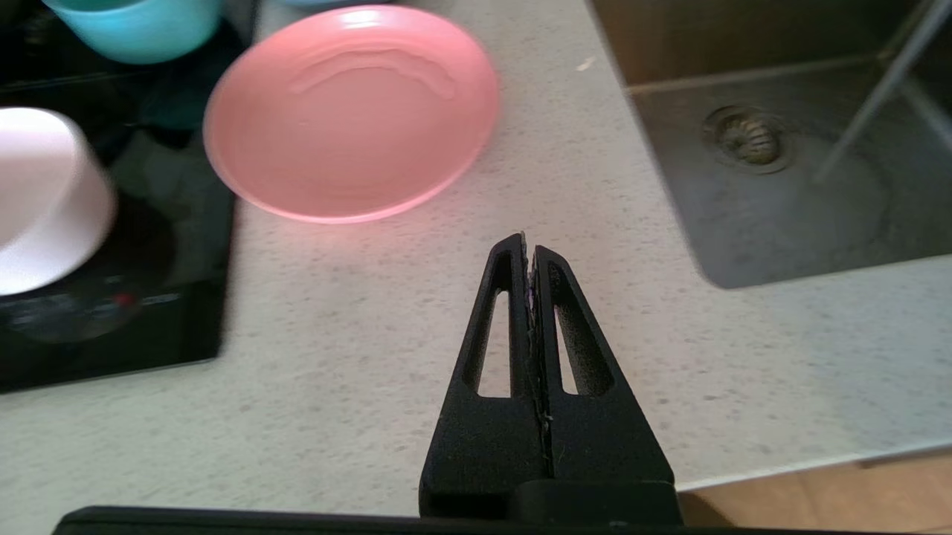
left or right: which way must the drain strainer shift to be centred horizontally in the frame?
left
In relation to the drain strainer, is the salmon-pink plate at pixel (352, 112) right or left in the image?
left
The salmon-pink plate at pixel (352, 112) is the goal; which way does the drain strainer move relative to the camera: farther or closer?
closer
